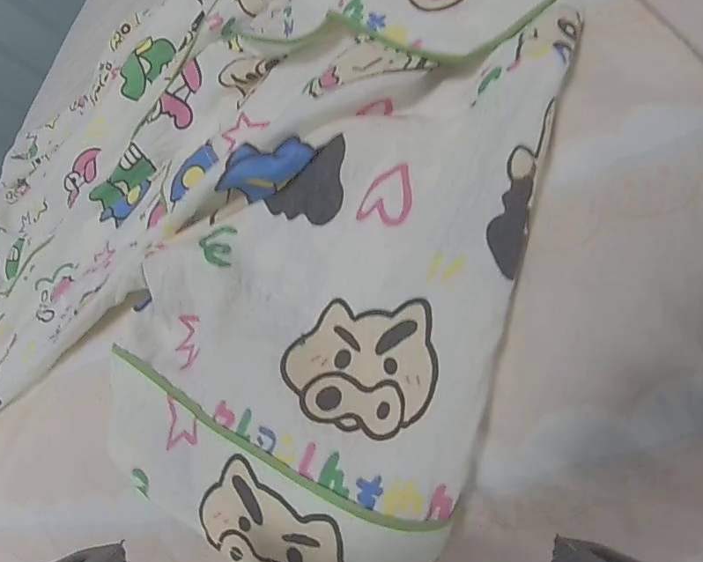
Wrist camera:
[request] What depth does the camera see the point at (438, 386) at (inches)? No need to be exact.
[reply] 4in
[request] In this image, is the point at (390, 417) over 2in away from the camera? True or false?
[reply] True
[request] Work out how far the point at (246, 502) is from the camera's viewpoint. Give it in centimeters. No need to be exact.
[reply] 12cm
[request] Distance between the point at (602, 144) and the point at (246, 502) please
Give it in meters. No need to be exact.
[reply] 0.15m
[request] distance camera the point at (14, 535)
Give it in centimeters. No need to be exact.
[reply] 20cm
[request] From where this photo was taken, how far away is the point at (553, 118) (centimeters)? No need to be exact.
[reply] 13cm
